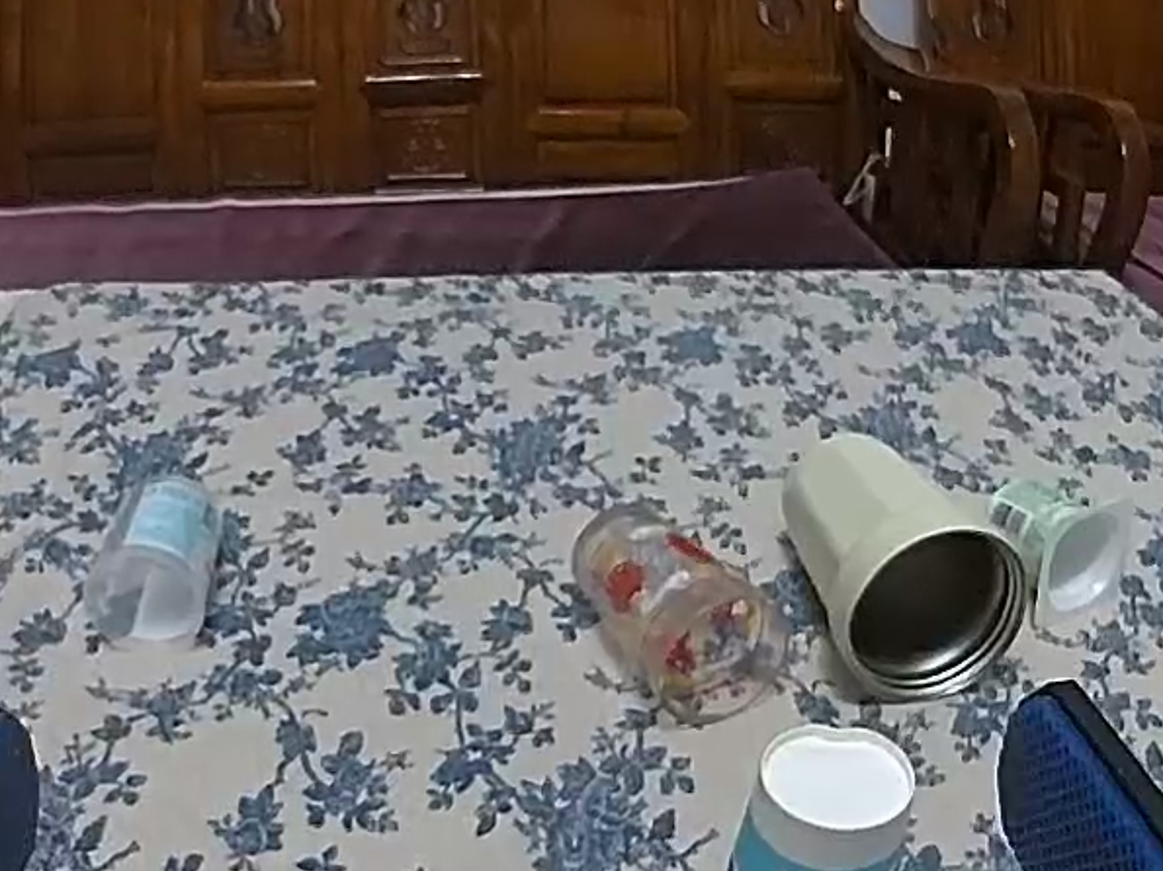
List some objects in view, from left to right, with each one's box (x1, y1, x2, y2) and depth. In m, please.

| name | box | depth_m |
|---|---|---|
| clear plastic bottle | [84, 475, 221, 641] | 0.542 |
| white paper cup | [784, 434, 1034, 701] | 0.548 |
| white paper cup | [991, 482, 1130, 625] | 0.566 |

